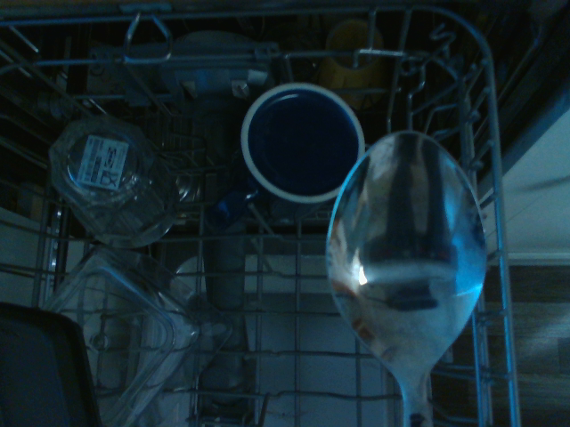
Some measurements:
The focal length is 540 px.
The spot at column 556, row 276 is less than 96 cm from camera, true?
yep

